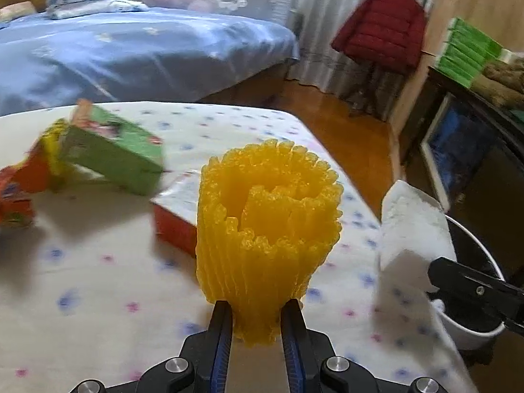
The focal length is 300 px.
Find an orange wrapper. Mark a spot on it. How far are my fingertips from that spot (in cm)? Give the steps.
Where the fingertips would meet: at (255, 312), depth: about 13.1 cm
Orange wrapper: at (269, 214), depth: about 10.2 cm
Forward = object depth - fingertip depth = 10.2 - 13.1 = -2.9 cm
Right of the fingertips: about 0.5 cm
Down from the fingertips: about -4.2 cm
Distance = sqrt(forward^2 + right^2 + down^2) = sqrt((-2.9)^2 + 0.5^2 + (-4.2)^2) = 5.1 cm
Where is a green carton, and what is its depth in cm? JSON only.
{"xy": [104, 142], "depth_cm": 19.3}
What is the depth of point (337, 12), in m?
1.854
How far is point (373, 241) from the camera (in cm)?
25.7
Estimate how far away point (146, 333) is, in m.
0.156
